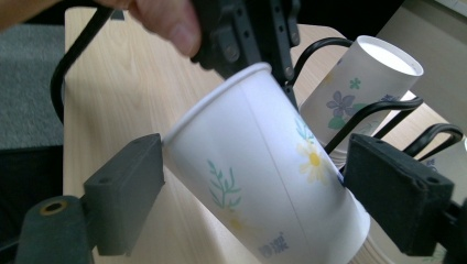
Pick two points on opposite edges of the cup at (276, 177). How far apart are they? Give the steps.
True span ≈ 5.6 cm
Edge pixels: (217, 217), (321, 148)
Span in the image = √((321 − 217)² + (217 − 148)²) = 125 px
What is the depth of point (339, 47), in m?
0.545
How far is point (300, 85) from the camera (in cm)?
39.5
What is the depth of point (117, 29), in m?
0.370
